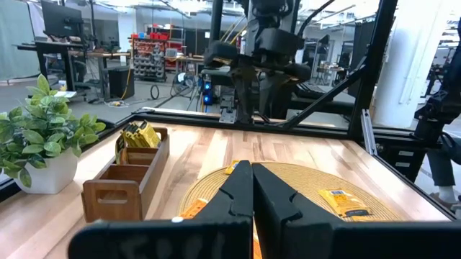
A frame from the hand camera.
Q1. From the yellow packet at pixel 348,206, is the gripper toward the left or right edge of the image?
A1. left

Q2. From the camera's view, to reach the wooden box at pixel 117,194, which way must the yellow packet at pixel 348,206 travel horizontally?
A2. left

